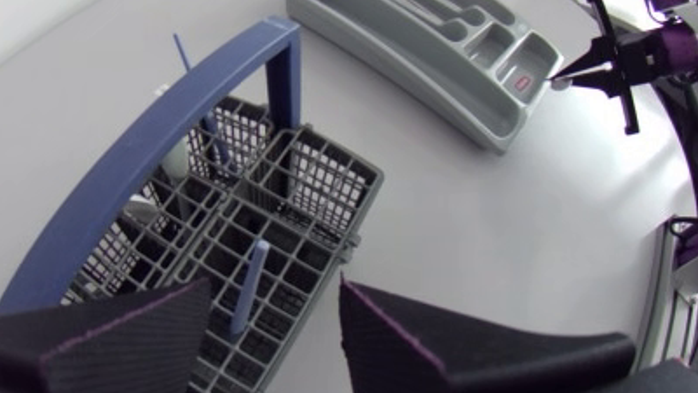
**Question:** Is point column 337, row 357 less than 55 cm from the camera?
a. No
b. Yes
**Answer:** b. Yes

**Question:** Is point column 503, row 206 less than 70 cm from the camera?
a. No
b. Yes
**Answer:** b. Yes

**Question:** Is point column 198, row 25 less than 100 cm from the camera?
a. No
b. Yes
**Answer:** b. Yes

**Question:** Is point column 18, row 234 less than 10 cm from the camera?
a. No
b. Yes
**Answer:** a. No

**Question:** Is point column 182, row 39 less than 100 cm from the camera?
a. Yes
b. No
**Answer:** a. Yes

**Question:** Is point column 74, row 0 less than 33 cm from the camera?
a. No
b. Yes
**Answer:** a. No

